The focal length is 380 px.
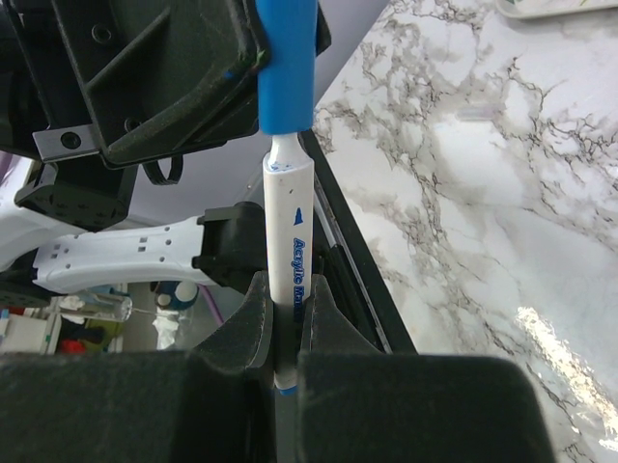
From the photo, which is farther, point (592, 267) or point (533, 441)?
point (592, 267)

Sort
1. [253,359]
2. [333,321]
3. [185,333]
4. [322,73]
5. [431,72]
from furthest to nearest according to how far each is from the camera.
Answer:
[185,333], [322,73], [431,72], [333,321], [253,359]

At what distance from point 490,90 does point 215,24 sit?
334 mm

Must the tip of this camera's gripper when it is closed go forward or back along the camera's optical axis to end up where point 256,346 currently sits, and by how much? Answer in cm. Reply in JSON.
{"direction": "back", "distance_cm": 7.0}

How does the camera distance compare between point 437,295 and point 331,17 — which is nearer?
point 437,295

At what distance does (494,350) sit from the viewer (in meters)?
0.28

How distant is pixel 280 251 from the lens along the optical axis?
9.6 cm

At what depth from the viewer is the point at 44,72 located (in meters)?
0.13

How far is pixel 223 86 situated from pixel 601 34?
326 millimetres

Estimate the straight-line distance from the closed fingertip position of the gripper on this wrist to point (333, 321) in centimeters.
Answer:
5.7

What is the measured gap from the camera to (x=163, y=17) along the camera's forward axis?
9.3cm

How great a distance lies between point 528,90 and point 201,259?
12.85 inches

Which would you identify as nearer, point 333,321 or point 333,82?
point 333,321

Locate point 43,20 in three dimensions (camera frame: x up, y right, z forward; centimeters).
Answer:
(7.0, -8.8, 12.3)

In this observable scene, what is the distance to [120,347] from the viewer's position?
2.00 meters

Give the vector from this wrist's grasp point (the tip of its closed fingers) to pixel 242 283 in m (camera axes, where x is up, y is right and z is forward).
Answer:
(-0.030, -0.063, 0.234)

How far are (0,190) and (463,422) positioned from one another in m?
0.35

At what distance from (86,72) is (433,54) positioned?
1.270 ft

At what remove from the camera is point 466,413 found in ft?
0.10

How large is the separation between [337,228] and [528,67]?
25.6 centimetres

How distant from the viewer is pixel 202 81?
86mm

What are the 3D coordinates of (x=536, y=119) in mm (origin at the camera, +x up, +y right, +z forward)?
(92, 180, 300)

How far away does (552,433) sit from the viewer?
9.34 inches

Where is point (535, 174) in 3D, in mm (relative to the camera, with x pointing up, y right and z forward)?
(46, 172, 289)

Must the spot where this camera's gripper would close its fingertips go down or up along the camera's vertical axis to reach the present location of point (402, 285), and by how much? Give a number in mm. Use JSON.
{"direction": "down", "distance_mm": 30}

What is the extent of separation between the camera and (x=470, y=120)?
35.0 cm

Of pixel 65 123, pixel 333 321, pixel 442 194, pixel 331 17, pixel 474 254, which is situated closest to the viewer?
pixel 333 321
